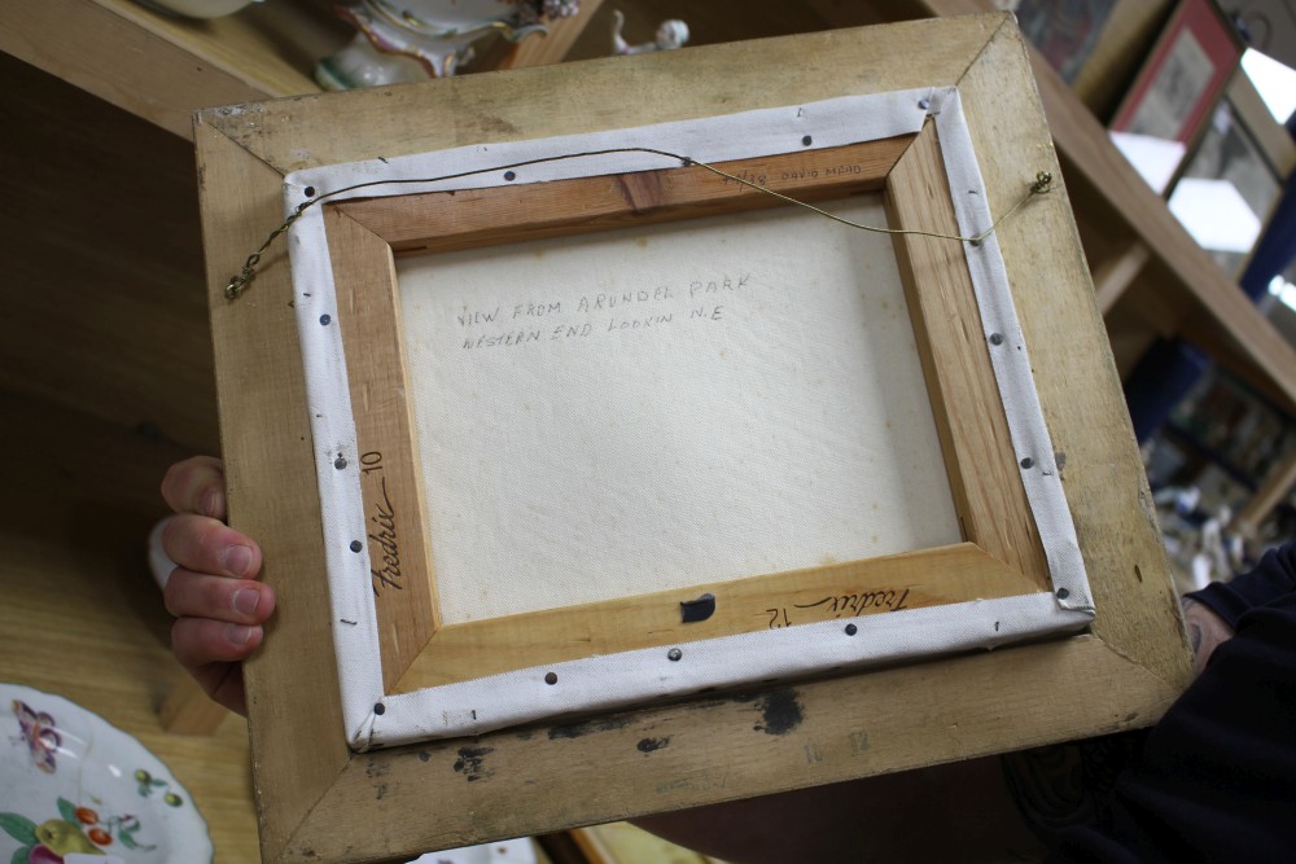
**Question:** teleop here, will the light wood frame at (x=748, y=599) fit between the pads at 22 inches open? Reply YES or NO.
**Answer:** YES

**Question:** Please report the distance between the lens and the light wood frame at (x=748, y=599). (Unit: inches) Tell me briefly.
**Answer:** 20.5 inches or so.

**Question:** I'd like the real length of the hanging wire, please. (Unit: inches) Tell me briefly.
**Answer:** close to 14.0 inches

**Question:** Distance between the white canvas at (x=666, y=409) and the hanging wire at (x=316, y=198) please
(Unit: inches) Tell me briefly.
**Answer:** ~7.0 inches

